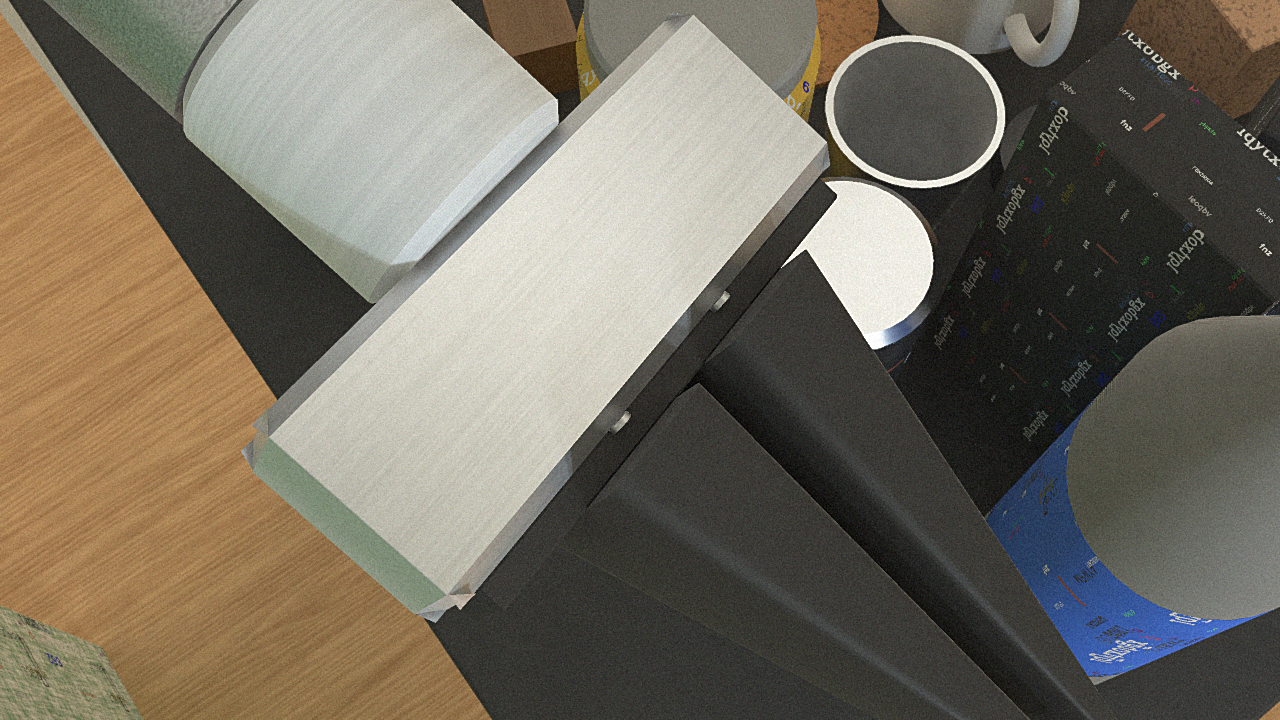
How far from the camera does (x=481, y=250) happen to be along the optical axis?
0.752 ft

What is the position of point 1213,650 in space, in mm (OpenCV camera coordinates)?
(224, 113, 495)

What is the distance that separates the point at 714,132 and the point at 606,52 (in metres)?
0.184

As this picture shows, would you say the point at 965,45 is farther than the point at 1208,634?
Yes

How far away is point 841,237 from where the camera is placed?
1.404 feet

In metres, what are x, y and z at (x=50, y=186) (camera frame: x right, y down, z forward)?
(-0.750, -0.221, 1.614)

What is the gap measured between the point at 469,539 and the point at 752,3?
0.279m

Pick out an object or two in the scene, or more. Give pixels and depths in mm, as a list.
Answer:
- box (1109, 238): 396 mm

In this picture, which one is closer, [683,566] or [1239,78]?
[683,566]

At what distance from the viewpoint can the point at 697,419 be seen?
0.225m

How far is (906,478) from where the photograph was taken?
0.244 metres

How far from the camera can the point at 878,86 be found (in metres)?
0.528

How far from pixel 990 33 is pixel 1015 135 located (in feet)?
0.187

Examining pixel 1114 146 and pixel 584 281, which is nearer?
pixel 584 281

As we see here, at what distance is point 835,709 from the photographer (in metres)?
0.488

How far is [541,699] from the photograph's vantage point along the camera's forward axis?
0.491 meters

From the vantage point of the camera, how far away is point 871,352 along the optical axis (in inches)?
9.72

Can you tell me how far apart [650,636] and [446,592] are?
0.991ft
